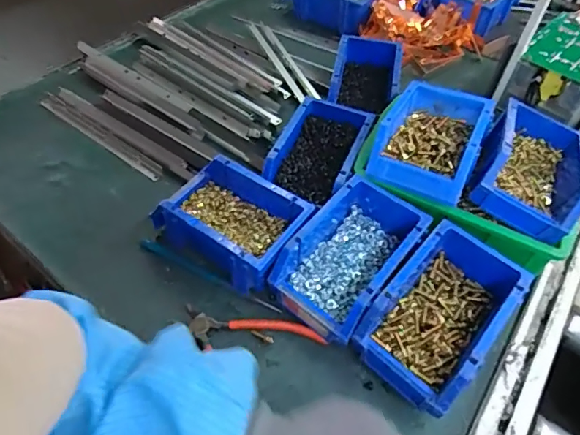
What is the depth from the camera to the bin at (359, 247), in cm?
49.2
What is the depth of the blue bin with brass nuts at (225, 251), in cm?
51.5
